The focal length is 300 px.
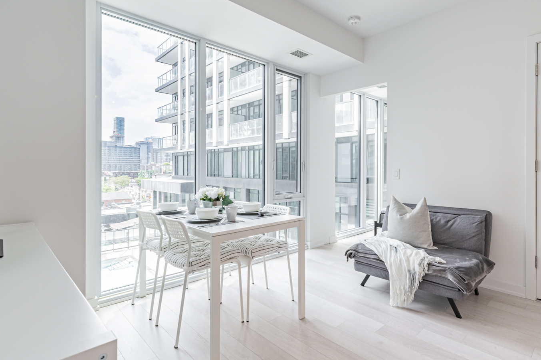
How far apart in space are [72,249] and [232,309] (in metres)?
1.22

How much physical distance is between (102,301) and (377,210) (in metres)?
4.09

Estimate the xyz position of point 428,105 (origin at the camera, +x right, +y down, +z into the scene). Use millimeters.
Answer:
(1753, -817, 3143)

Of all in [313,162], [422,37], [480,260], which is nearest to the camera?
[480,260]

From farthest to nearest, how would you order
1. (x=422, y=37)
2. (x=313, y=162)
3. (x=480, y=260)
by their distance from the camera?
1. (x=313, y=162)
2. (x=422, y=37)
3. (x=480, y=260)

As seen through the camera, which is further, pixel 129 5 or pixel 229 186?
pixel 229 186

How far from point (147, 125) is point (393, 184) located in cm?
270

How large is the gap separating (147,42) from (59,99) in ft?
4.17

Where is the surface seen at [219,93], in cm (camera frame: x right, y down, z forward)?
(-54, -96, 340)

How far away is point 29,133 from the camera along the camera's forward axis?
182 cm

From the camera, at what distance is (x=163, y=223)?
2180 millimetres

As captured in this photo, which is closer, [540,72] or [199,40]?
[540,72]

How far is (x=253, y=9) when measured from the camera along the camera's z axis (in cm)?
263

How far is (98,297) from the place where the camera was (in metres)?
2.68

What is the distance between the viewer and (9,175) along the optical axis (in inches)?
69.6

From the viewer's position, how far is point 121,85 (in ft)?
9.04

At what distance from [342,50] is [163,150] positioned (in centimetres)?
231

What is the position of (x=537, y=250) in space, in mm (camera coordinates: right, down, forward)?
(2330, 617, 2441)

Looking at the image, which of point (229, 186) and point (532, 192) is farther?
point (229, 186)

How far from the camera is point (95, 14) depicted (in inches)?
99.2

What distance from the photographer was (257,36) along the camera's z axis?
3108 mm

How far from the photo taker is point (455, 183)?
116 inches

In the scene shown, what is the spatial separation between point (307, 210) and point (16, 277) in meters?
3.55
